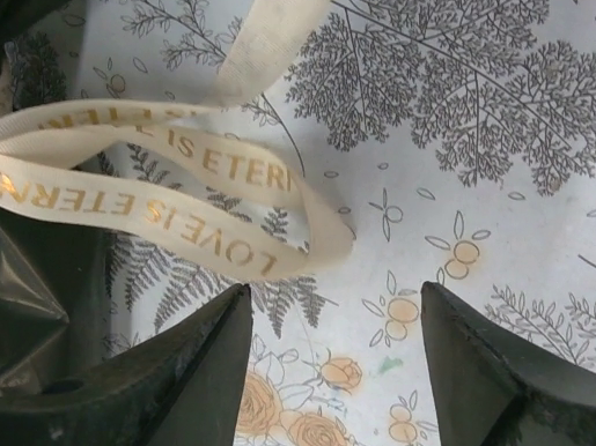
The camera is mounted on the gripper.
Operator: In a 180-degree rotated copy of this photo, is the gripper to the right of the cream printed ribbon near <0, 155>?
Robot: no
Operator: From the camera's view, which side of the cream printed ribbon near <0, 155>, right or left, is nearer to the gripper?
Robot: right
